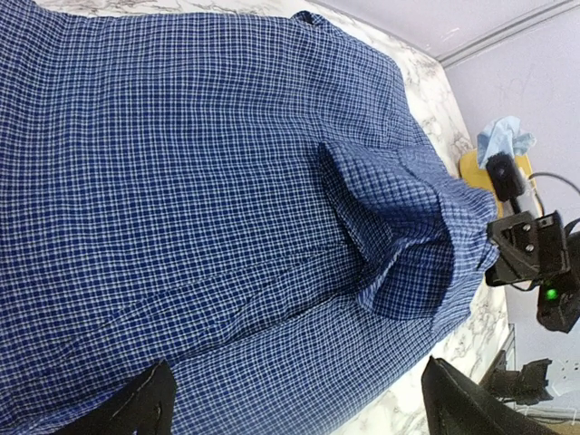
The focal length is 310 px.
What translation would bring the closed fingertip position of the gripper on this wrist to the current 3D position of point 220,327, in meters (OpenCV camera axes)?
(-0.056, 0.022, 0.117)

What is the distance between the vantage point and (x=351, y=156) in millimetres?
273

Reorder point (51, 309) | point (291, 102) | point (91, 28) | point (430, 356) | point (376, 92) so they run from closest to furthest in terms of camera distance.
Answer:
point (430, 356), point (51, 309), point (91, 28), point (291, 102), point (376, 92)

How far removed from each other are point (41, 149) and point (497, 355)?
824 millimetres

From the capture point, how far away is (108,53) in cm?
19.7

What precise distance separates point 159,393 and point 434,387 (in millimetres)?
89

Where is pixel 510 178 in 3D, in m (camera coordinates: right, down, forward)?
(0.245, -0.052, 0.287)

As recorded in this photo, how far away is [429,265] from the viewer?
0.236 m

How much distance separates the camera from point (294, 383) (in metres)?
0.239

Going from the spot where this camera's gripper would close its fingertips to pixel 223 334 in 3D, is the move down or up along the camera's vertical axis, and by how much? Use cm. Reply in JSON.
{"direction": "down", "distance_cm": 2.8}

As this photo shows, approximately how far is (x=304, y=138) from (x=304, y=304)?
0.512 ft

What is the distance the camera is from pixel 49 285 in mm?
152

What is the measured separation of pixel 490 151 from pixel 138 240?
1.723 ft

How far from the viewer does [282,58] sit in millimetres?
259

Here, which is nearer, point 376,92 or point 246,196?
point 246,196

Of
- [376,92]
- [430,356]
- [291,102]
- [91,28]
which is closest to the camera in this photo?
[430,356]

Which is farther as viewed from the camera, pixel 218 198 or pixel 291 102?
pixel 291 102

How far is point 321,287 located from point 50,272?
221mm

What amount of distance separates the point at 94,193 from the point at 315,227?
0.618 feet

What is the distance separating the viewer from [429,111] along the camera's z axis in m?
0.515

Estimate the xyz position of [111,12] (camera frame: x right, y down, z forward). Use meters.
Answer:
(-0.173, -0.198, 0.203)

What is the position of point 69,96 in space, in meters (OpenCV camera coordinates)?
(-0.175, -0.098, 0.177)

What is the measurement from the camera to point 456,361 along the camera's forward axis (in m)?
0.421

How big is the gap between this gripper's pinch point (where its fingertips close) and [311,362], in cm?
17.5

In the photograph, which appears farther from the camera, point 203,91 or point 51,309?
point 203,91

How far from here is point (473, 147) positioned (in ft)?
2.113

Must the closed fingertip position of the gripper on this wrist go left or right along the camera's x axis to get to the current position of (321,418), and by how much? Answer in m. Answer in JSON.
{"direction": "right", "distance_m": 0.022}
